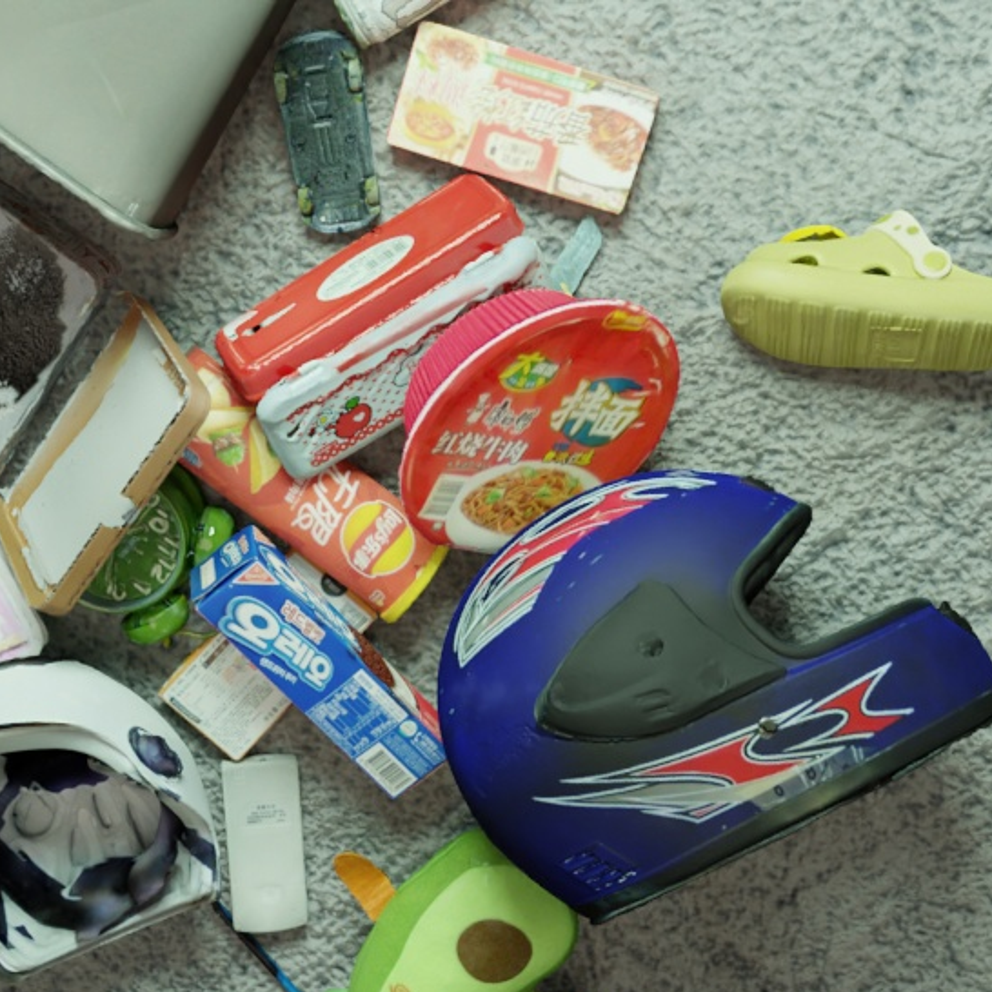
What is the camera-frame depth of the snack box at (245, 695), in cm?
115.8
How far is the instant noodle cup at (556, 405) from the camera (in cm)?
102.5
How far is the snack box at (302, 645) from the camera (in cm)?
110.8
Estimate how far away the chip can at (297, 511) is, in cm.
109.1
